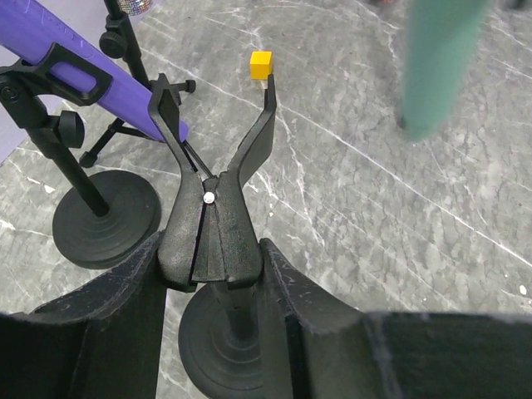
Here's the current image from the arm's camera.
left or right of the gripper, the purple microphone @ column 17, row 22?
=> left
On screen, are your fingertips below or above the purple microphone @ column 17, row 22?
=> below
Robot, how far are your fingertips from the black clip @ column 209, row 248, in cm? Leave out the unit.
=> 3.2
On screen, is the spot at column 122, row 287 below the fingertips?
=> yes
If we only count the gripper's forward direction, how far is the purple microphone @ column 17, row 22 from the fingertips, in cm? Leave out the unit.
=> 12.3
